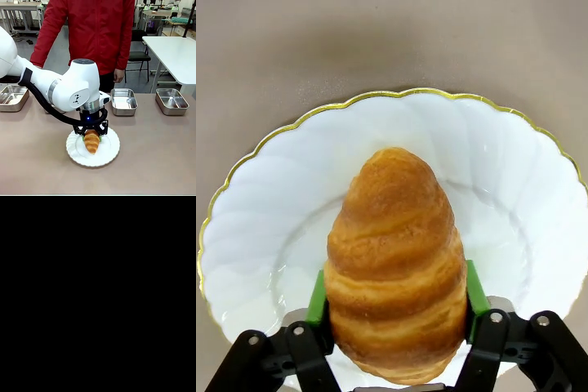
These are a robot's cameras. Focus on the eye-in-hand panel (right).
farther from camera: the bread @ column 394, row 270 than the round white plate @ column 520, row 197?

No.

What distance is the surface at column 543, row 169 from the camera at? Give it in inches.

About 4.7 inches.

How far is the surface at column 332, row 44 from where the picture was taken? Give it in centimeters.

About 10.3 centimeters.

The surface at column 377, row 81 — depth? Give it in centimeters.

About 11.1 centimeters.

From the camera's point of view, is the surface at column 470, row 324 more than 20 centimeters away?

No.

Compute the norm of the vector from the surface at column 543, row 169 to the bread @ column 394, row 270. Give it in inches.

About 3.1 inches.

